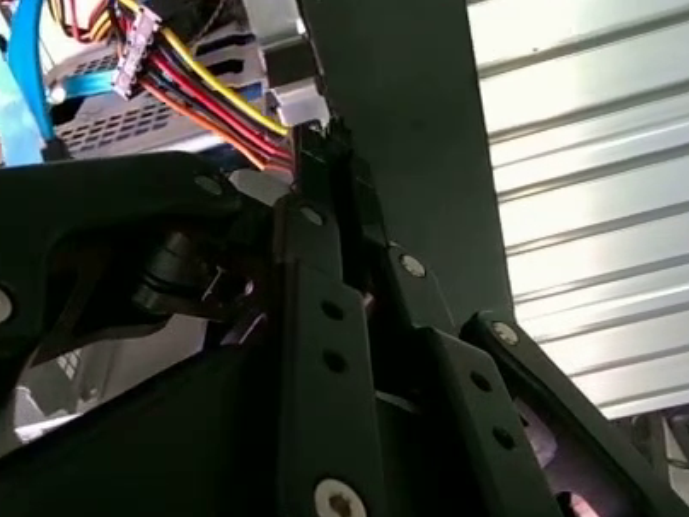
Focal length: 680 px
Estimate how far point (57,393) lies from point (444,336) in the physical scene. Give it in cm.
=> 19.3
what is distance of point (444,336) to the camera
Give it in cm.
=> 10.4
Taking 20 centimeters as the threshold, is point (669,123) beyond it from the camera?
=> Yes.
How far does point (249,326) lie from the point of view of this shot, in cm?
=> 10.0
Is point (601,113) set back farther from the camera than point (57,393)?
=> Yes.
